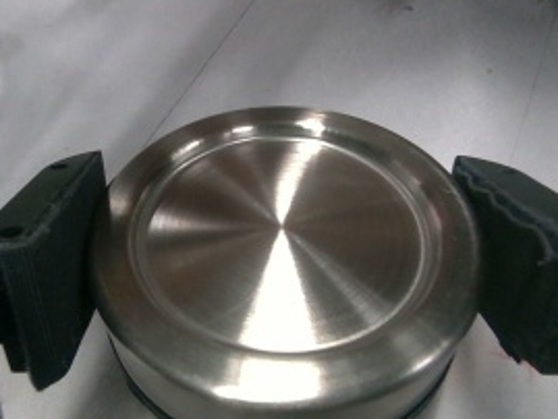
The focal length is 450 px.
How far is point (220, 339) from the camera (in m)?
0.07
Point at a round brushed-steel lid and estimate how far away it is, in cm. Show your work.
Position in the image: (287, 239)
Endpoints: (94, 280), (476, 280)
Size in the image = 476 − 94 = 382 px
Physical size ≈ 6.4 cm
Distance = focal length × physical size / size in the image = 450 × 6.4 / 382 = 7.5 cm
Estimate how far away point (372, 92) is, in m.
0.13
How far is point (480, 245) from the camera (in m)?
0.08
